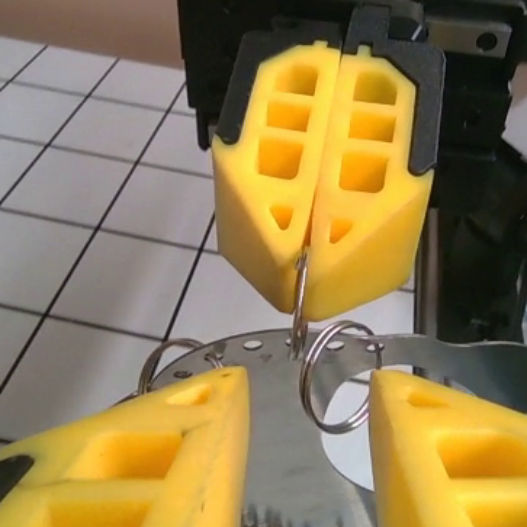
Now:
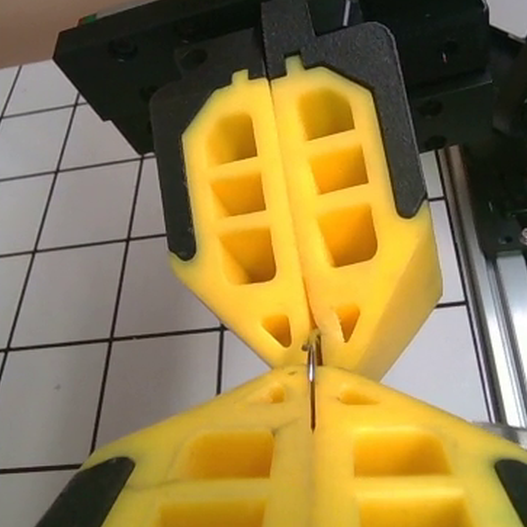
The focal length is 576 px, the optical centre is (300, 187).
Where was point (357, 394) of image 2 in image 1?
on the gripper
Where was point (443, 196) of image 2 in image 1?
[413, 290]
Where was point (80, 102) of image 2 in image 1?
[93, 95]
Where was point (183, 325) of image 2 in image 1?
[119, 324]
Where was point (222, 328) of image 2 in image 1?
[165, 341]
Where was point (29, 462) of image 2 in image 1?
out of view
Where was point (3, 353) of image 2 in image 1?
out of view
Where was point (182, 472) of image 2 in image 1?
on the gripper
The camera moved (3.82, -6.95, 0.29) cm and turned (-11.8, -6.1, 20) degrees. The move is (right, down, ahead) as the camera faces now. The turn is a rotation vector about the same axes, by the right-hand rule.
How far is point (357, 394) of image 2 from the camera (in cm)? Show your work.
Match in image 1: it moves with the camera, so can't triangulate
Depth ≈ 8.1 cm
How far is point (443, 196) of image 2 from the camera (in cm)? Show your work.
Match in image 1: (413, 290)
Lens distortion: small
Without the rotation = (413, 290) rotated by (11.8, 6.1, -20) degrees = (485, 117)
Parallax in y = 117 - 196 = -79 px
Pixels from centre = 117 - 187 = -70 px
Depth = (focal length · move down - pixels from centre · move ahead) / parallax = (576 · (-6.95) - (-70) · 0.29) / (-79) = (-4003.2 - (-20.3)) / (-79) = -3982.9 / (-79) = 50.4 cm
